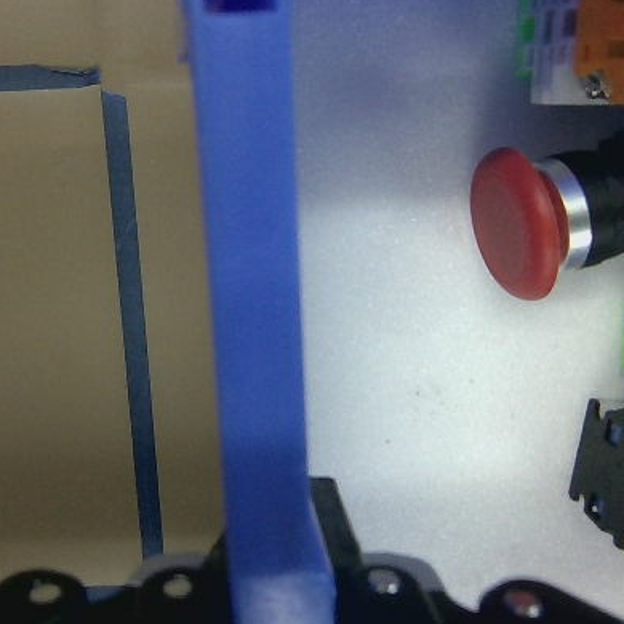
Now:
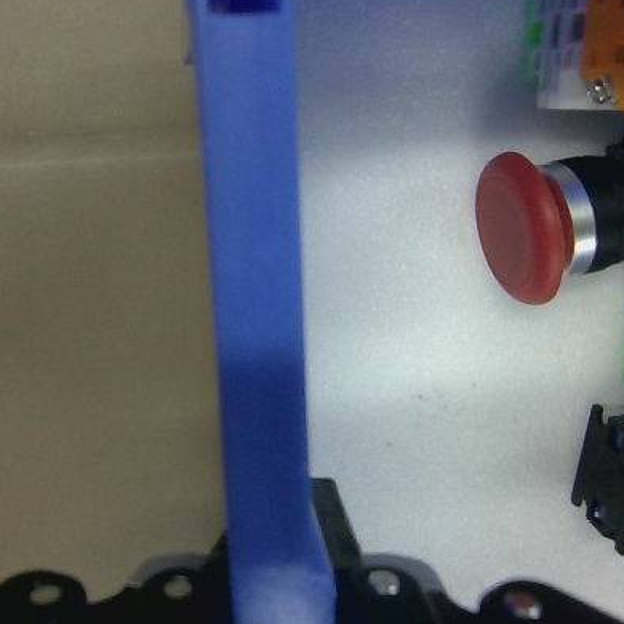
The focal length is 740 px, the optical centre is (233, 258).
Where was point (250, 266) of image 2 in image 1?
moved
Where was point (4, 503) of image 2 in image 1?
out of view
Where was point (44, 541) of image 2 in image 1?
out of view
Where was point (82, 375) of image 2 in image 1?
out of view
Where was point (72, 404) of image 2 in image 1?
out of view
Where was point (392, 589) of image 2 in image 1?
on the gripper
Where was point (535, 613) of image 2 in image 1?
on the gripper
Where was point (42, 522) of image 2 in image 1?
out of view
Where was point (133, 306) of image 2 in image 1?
out of view
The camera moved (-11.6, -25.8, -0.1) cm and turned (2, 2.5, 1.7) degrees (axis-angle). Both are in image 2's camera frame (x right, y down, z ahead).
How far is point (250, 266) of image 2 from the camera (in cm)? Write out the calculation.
In image 1: it moved, so can't triangulate
Depth by eye ~ 9.4 cm
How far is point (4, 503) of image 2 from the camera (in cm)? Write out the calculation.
In image 1: out of view, so can't triangulate
Depth by eye ~ 27.0 cm
